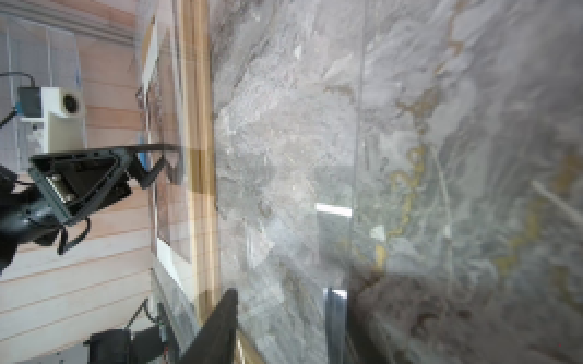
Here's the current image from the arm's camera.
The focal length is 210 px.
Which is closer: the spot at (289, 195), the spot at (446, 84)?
The spot at (446, 84).
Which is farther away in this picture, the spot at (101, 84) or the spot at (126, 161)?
The spot at (101, 84).
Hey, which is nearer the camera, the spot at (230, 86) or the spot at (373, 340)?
The spot at (373, 340).
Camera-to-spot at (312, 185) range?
~0.103 m.
